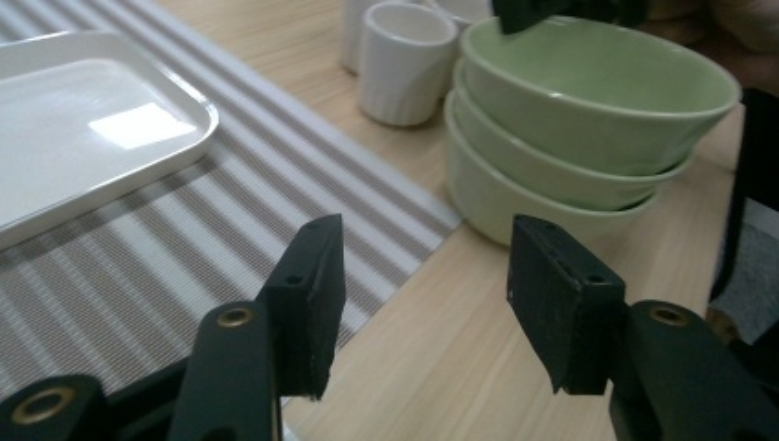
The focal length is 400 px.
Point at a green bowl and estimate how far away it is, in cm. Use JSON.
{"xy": [609, 96], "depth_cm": 24.1}
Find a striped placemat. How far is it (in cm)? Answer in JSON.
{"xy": [112, 282], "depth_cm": 18.8}
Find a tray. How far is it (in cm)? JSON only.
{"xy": [109, 124], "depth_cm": 25.2}
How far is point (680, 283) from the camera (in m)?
0.253
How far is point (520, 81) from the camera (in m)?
0.160
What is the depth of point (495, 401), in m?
0.184
